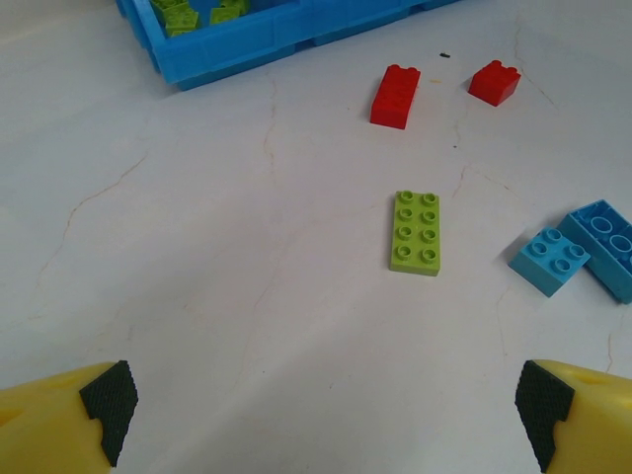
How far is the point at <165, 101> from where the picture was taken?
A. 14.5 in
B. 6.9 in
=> A
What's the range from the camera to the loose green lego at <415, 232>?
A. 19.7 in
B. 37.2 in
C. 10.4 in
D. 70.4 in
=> C
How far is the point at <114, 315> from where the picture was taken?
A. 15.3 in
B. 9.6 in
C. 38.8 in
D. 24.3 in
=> B
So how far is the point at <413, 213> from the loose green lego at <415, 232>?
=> 0.6 in
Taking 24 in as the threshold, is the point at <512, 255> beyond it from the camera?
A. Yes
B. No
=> B
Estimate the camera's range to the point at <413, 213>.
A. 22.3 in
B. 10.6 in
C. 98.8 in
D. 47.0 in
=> B
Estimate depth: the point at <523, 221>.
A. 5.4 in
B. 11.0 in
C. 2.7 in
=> B
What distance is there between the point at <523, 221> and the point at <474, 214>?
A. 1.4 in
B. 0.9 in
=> A
